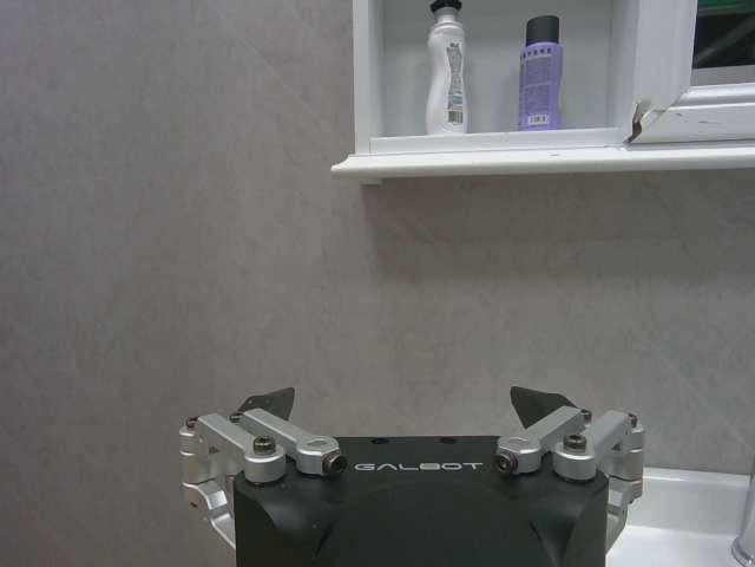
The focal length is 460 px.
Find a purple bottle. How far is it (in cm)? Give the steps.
Pixel: (540, 67)
Edge pixels: (520, 72), (561, 74)
Span in the image = √((561 − 520)² + (74 − 72)²) = 41 px
Physical span ≈ 4.1 cm
Depth = focal length × physical span / span in the image = 460 × 4.1 / 41 = 46.0 cm
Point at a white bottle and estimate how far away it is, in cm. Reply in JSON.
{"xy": [446, 117], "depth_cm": 49.3}
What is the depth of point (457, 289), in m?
0.59
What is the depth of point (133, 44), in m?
0.63
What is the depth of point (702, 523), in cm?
54.1
